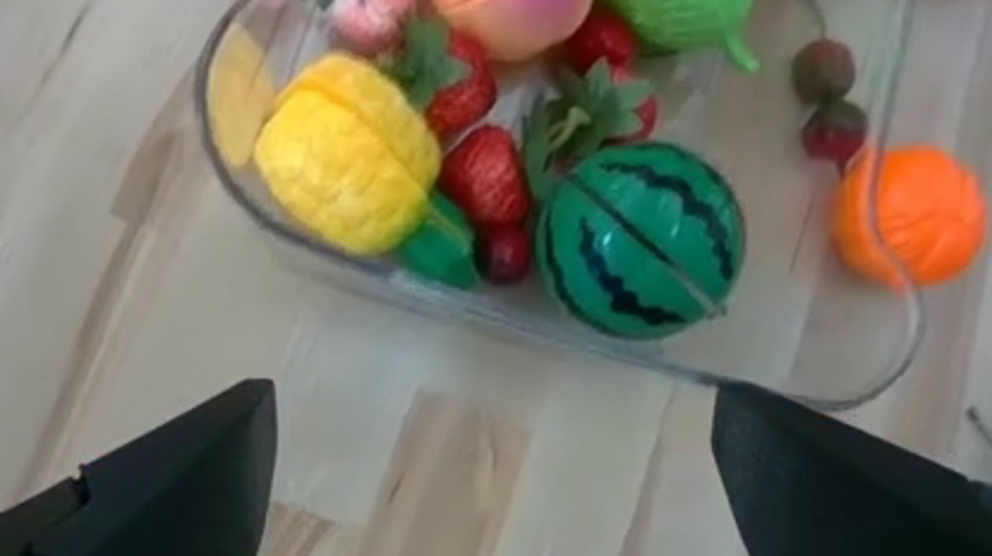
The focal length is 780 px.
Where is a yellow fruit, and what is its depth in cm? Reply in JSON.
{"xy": [346, 154], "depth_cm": 21.3}
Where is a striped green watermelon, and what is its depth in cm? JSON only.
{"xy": [640, 243], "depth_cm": 22.1}
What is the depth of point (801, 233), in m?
0.297
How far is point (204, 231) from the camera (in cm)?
24.6
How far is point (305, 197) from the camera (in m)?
0.217
